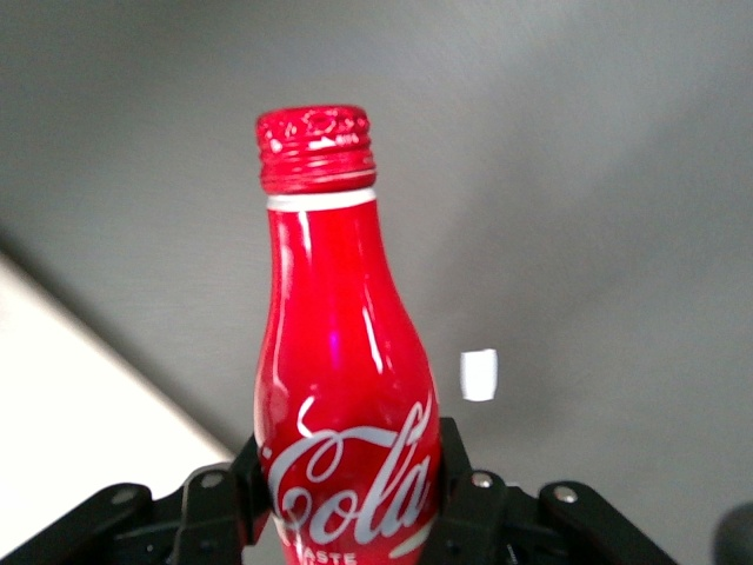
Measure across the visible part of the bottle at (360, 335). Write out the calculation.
Actual size: about 3.8 cm
Endpoints: (265, 335), (417, 335)
Size in pixels = 417 - 265 = 152 px
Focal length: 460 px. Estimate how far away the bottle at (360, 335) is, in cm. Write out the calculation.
Distance from the camera = focal length * actual size / size in pixels = 460 * 3.8 / 152 = 11.5 cm
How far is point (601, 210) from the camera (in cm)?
23.7
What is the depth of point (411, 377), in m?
0.112
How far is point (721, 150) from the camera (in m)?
0.229
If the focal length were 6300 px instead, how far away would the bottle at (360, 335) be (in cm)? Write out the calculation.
Distance from the camera = focal length * actual size / size in pixels = 6300 * 3.8 / 152 = 157.5 cm
